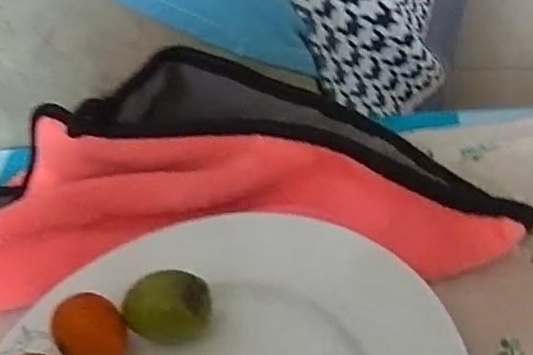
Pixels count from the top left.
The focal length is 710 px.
For someone facing the camera, would it be right to tell them the green pear-like fruit at pixel x=169, y=305 is on their right compared to the smaller orange mandarin at pixel x=88, y=331? Answer: no
If this photo were flipped horizontally, which side of the green pear-like fruit at pixel x=169, y=305 would the smaller orange mandarin at pixel x=88, y=331 appear on, right or left? Answer: right
